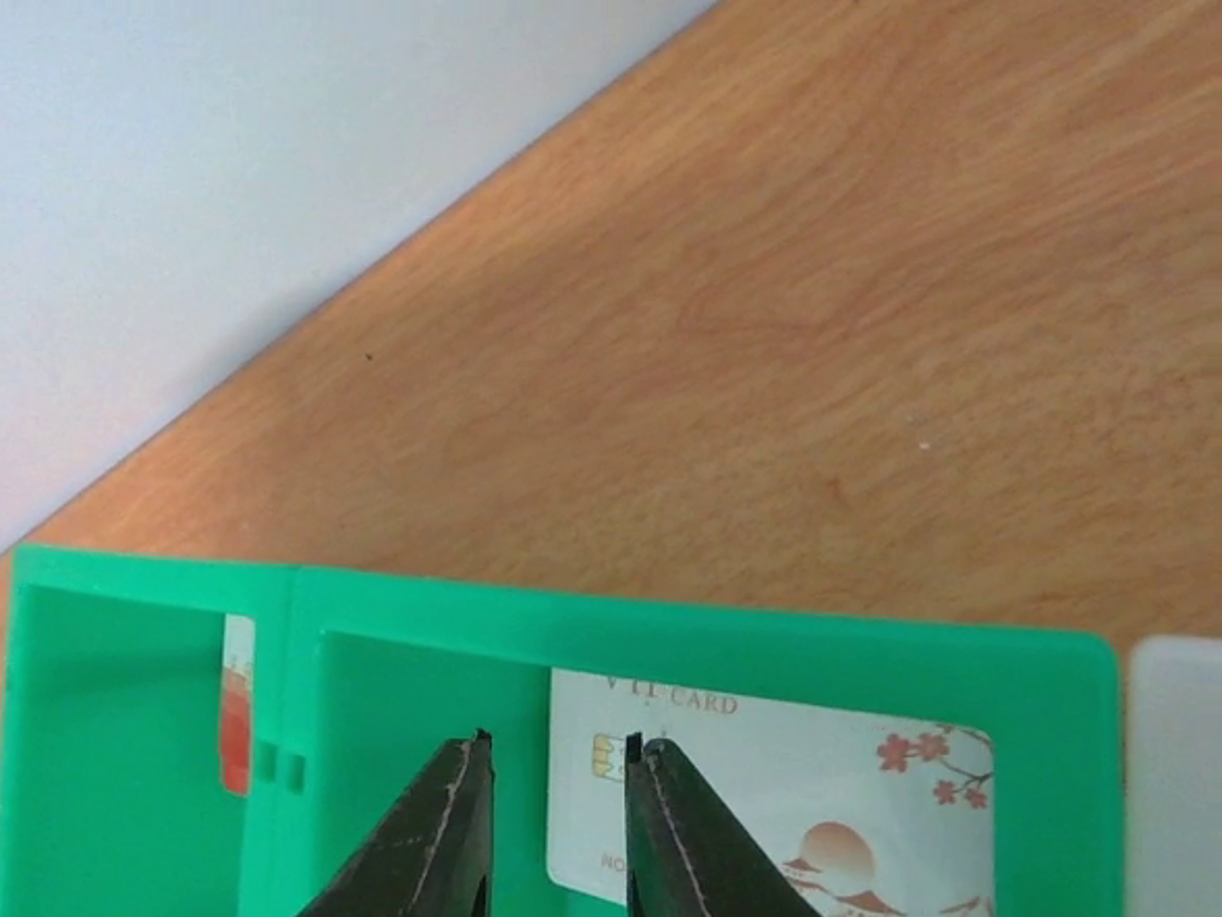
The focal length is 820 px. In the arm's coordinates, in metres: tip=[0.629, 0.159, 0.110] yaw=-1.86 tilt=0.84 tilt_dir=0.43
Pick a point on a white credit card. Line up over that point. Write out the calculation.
White credit card: pixel (870, 808)
Spot straight below the gripper: (781, 718)
Gap right in the image ≈ 0.015 m
Gap up in the image ≈ -0.014 m
Image right, in the arm's axes = (cos(yaw), sin(yaw)) = (cos(-1.86), sin(-1.86)) = (-0.285, -0.958)
Image up, in the arm's axes = (-sin(yaw), cos(yaw)) = (0.958, -0.285)
Move = gap right · image right + gap up · image up = 0.015 · (-0.285, -0.958) + (-0.014) · (0.958, -0.285) = (-0.018, -0.010) m
New position = tip + move = (0.629, 0.159) + (-0.018, -0.010) = (0.611, 0.149) m
Distance to move = √((-0.018)² + (-0.010)²) = 0.021 m
Lined up before moving (within 0.02 m)? 0.021 ≥ 0.02, so no
